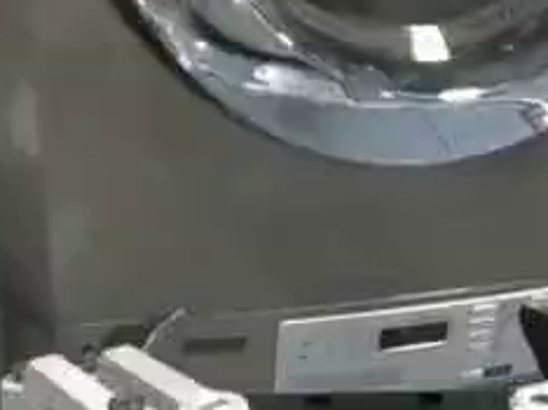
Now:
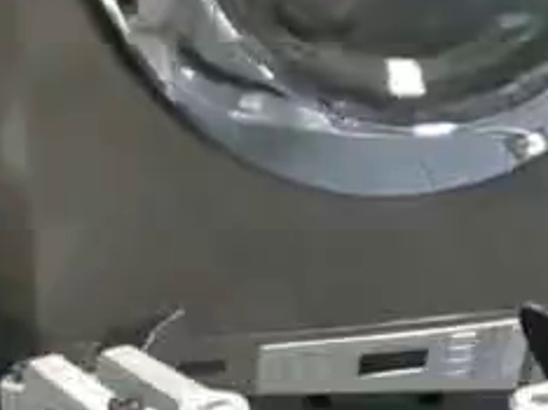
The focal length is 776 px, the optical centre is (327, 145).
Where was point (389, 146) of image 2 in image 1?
[406, 116]
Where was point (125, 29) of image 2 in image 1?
[140, 0]
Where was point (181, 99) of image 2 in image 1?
[195, 72]
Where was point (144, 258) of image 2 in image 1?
[160, 236]
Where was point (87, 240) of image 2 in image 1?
[102, 218]
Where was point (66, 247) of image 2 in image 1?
[81, 226]
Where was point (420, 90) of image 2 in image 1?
[443, 56]
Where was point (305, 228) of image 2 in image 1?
[323, 202]
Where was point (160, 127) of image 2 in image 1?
[174, 101]
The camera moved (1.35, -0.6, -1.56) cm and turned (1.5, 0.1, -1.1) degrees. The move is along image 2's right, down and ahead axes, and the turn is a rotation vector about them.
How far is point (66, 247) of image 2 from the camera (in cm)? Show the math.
Same point in image 1: (81, 226)
Lens distortion: small
Corrected for the turn = (81, 226) rotated by (-1.5, -0.1, 1.1) degrees = (77, 242)
Shift in x = 77 - 66 = 11 px
Pixels from centre = 77 - 327 = -250 px
Depth = (focal length * move right - pixels from centre * move ahead) / shift = (776 * 1.35 - (-250) * (-1.56)) / 11 = (1047.6 - 390) / 11 = 657.6 / 11 = 59.8 cm
